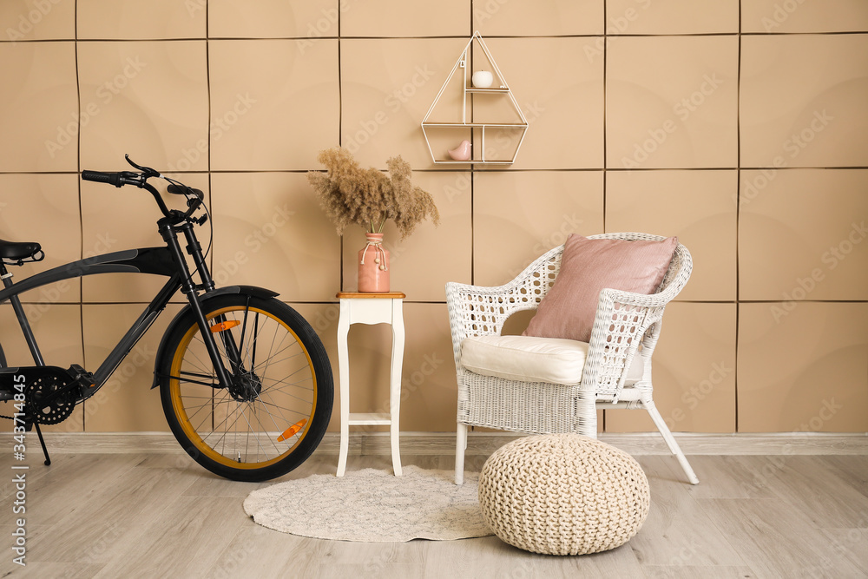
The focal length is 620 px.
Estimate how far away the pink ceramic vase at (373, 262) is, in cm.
262.1
